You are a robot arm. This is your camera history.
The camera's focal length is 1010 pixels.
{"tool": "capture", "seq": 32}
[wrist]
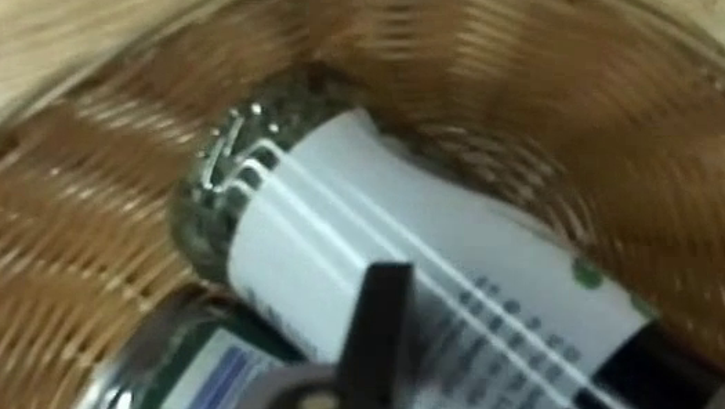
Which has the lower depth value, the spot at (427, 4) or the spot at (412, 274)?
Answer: spot at (412, 274)
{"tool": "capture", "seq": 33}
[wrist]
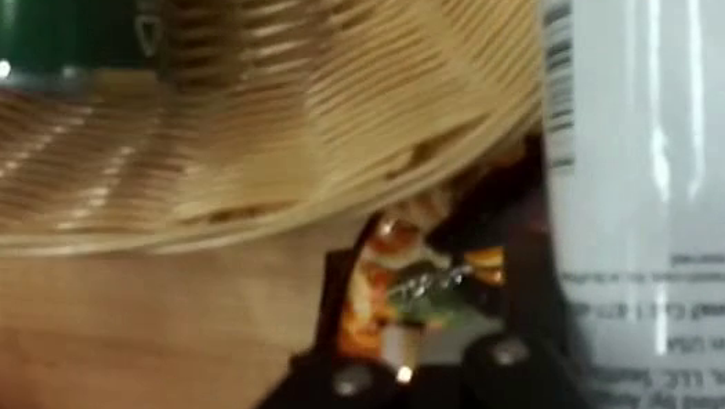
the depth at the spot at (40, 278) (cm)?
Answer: 26.5
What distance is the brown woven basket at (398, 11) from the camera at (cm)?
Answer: 23.7
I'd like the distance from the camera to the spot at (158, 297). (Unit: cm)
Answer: 26.0
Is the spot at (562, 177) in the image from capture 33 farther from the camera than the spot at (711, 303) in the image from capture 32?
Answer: No
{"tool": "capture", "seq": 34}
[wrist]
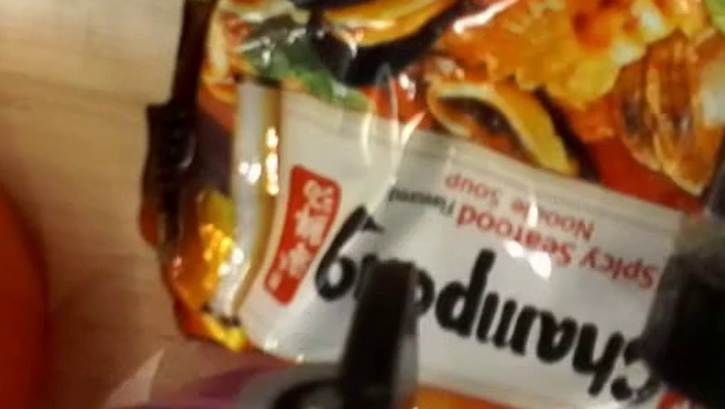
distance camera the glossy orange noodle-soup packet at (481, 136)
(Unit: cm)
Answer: 19.5
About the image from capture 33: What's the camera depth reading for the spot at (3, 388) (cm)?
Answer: 26.9
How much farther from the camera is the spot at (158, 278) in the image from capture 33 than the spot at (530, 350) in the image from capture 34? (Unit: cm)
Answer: 5.3
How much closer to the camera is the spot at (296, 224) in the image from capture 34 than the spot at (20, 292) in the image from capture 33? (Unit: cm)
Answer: 5.4
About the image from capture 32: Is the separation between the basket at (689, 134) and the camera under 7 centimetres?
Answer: No
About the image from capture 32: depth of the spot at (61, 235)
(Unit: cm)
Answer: 21.8
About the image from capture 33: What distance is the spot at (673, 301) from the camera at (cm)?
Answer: 12.5
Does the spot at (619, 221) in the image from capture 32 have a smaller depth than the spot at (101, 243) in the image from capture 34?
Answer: Yes
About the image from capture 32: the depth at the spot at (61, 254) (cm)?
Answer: 22.3
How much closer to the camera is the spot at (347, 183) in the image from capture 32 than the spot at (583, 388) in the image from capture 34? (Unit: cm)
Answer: 3.5
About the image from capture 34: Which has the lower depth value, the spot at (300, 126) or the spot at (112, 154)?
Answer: spot at (300, 126)
